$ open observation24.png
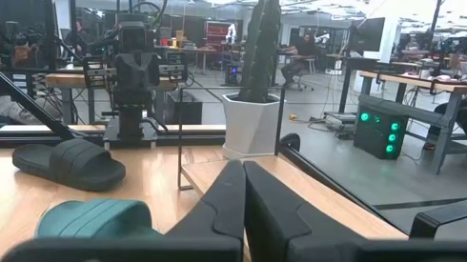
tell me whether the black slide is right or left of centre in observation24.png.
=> left
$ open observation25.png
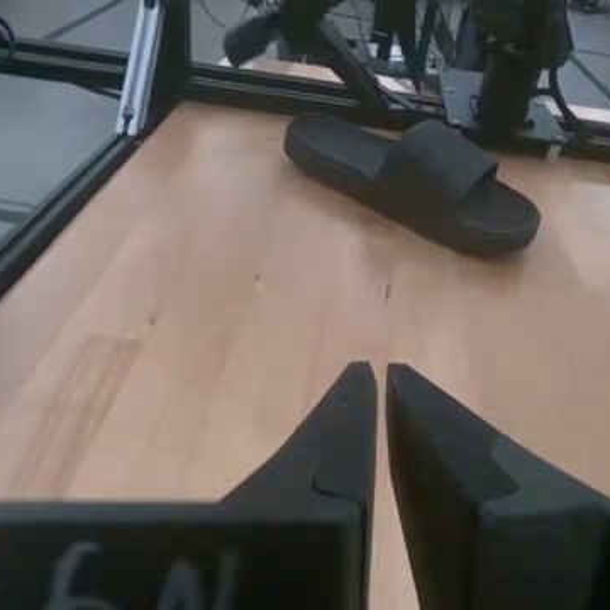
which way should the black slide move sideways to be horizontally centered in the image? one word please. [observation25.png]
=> left
